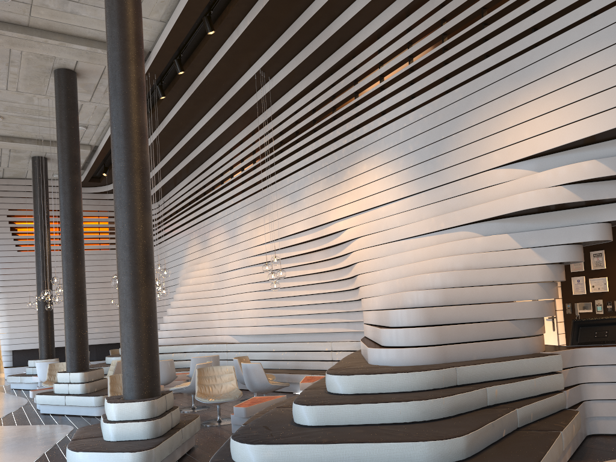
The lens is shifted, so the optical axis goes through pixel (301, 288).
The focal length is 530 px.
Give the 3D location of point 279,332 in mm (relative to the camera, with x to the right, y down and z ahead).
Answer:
(-447, 889, 10578)

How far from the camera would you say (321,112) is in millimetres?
8639

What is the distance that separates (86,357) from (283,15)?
637 centimetres

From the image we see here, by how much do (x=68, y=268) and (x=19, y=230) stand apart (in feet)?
33.3

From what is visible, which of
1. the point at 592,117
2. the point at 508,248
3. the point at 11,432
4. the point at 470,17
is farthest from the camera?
the point at 11,432

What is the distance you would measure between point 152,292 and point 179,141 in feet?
27.1

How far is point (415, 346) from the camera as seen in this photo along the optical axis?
5066 millimetres

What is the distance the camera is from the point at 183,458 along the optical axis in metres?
5.67

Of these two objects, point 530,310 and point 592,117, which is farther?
point 530,310

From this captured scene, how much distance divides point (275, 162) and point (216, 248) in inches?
129

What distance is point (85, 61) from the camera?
9108 mm

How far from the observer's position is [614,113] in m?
4.59

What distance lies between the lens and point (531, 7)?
17.2 ft

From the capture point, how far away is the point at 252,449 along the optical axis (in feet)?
12.4

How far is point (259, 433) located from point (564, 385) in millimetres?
3188

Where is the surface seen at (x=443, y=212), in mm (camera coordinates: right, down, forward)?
(1689, -906, 6342)

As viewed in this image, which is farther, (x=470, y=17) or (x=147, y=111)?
(x=147, y=111)

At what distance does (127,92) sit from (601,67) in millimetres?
4472

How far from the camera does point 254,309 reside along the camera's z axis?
435 inches

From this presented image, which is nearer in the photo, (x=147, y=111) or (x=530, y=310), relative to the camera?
(x=530, y=310)

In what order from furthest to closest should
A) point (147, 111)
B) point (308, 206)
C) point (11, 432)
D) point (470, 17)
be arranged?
point (147, 111) → point (308, 206) → point (11, 432) → point (470, 17)

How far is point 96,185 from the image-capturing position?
1689cm

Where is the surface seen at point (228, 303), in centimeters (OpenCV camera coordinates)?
(-172, 35, 1240)
